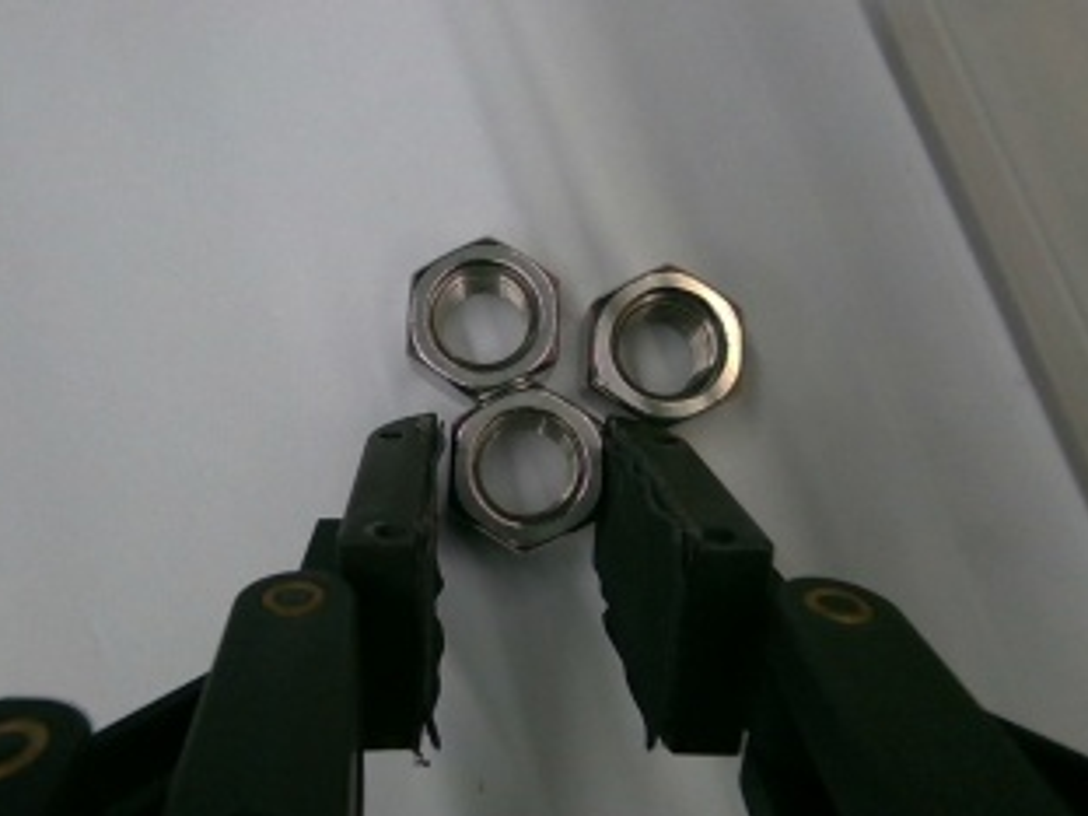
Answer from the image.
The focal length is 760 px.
The real width of the small steel hex nut at [530, 411] is roughly 2 cm.
Ranking the large hex nut at [484, 271] and the small steel hex nut at [530, 411] by depth, the farther comes out as the large hex nut.
